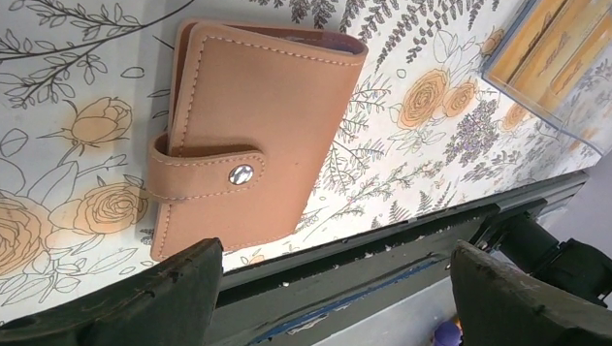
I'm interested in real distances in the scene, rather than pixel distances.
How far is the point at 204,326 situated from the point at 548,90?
0.34 m

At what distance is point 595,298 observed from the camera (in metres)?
0.46

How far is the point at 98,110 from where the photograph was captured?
5.48 inches

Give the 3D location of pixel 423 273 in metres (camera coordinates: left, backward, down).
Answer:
(-0.136, -0.468, 0.117)

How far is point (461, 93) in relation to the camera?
26.6 cm

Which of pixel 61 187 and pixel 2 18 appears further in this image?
pixel 61 187

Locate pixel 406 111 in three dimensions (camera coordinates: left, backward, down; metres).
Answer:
(-0.060, -0.243, -0.036)

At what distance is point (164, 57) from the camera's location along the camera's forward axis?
0.14 metres

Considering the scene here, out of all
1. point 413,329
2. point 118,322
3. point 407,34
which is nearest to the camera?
point 118,322

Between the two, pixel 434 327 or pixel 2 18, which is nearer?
pixel 2 18

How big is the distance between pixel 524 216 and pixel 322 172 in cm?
43.3

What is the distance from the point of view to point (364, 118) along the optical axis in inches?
8.79

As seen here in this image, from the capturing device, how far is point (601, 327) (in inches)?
2.57

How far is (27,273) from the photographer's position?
0.16 metres

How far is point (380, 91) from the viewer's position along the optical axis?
0.22 m

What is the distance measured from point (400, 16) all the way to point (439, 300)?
552mm

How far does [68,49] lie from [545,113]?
1.286 ft

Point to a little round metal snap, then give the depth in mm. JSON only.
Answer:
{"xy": [238, 173], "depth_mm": 163}
